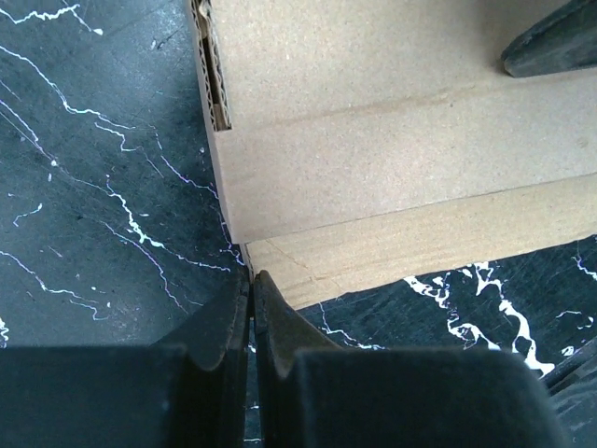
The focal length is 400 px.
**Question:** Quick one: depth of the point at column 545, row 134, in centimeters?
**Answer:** Along the camera's viewing axis, the point at column 545, row 134 is 12.3 cm out.

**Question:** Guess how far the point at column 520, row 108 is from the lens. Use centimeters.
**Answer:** Measured from the camera, the point at column 520, row 108 is 11.9 cm away.

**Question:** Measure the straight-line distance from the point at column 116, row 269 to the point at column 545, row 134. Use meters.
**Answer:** The direct distance between the point at column 116, row 269 and the point at column 545, row 134 works out to 0.152 m.

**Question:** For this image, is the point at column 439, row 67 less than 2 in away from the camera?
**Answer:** nope

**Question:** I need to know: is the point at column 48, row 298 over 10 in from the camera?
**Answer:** nope

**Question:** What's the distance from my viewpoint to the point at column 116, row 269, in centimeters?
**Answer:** Measured from the camera, the point at column 116, row 269 is 15.3 cm away.

